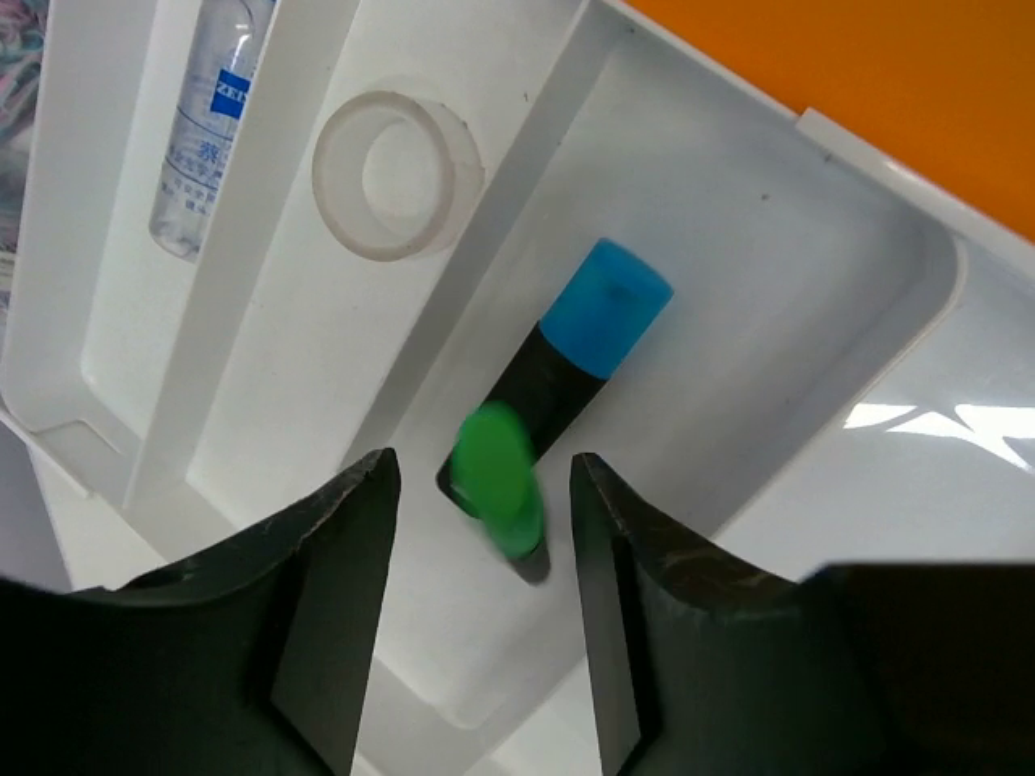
**Question:** Is the width of the blue-capped marker @ (591, 324) greater than 6 cm? (yes/no)
**Answer:** no

**Question:** The blue-capped marker @ (591, 324) stays where it is. Does the green-capped marker @ (503, 477) need to move up or down in the image to get there?
**Answer:** up

